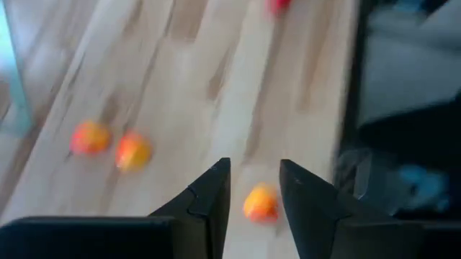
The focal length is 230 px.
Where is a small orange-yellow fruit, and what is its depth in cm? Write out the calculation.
Pixel: (90, 142)
Edge pixels: (90, 121), (90, 154)
Span in the image = 154 − 121 = 33 px
Physical span ≈ 3.3 cm
Distance from the camera = focal length × physical span / span in the image = 230 × 3.3 / 33 = 23.0 cm
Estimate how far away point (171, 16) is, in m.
0.285
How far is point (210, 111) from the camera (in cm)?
26.0
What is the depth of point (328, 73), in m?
0.273
